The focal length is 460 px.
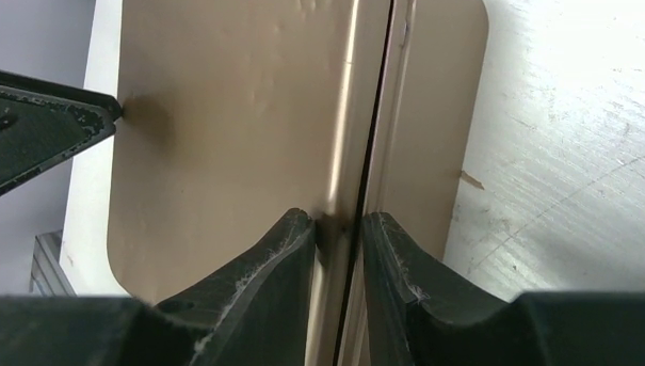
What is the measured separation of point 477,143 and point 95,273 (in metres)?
0.42

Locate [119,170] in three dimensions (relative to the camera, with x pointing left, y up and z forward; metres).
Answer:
(0.110, 0.007, 0.258)

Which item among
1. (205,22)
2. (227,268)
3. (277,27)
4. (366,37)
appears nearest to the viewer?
(227,268)

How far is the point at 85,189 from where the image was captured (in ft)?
1.55

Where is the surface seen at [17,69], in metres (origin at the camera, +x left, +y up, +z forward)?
(0.298, 0.111, 0.461)

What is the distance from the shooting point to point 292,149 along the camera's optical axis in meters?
0.15

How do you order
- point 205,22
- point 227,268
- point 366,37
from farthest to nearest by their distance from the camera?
point 205,22 → point 366,37 → point 227,268

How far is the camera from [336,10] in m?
0.14

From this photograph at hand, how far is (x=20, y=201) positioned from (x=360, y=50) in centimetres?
54.1

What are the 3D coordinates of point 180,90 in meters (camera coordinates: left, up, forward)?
(0.062, 0.041, 0.206)

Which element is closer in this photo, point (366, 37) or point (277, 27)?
point (366, 37)

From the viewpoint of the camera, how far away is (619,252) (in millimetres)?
151

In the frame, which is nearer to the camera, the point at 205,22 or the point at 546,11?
the point at 546,11

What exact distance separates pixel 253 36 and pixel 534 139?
0.11 metres

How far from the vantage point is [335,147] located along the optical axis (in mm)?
141

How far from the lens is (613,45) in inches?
5.75

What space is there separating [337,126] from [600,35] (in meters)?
0.10

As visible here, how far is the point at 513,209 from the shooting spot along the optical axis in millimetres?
175

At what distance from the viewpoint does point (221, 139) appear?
18.5 cm

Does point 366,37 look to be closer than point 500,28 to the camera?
Yes

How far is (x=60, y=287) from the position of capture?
542 mm

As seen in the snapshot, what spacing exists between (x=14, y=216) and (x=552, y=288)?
579mm

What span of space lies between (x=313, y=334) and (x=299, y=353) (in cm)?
3.9
